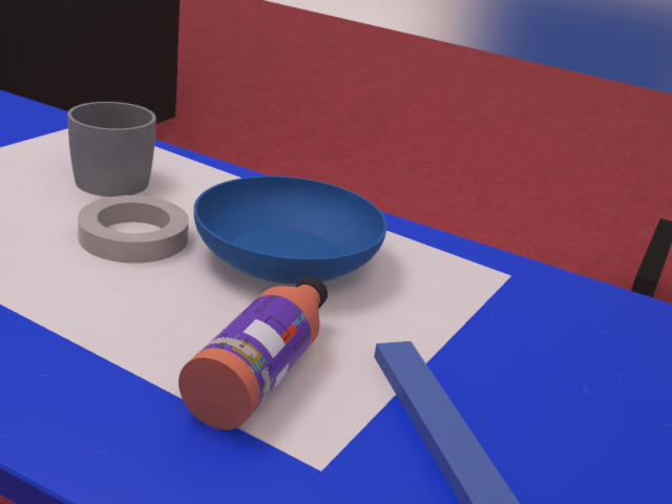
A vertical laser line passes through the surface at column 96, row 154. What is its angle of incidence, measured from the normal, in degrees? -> 87
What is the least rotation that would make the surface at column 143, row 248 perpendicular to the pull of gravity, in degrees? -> 90
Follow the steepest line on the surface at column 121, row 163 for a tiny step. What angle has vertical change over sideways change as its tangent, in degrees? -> 86
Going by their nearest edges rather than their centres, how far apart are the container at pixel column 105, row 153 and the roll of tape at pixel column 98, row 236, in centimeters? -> 5
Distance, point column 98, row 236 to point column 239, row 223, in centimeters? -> 16
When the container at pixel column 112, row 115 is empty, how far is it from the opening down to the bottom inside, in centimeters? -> 8
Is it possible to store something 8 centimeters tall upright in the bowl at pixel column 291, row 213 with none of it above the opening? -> No.
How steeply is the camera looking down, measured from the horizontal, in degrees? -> 27
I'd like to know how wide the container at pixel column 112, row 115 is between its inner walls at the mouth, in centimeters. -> 9
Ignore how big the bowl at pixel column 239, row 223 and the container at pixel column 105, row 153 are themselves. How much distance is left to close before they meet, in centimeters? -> 12
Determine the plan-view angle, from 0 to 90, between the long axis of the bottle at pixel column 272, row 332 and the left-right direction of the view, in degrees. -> 67
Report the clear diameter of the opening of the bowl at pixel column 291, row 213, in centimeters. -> 20
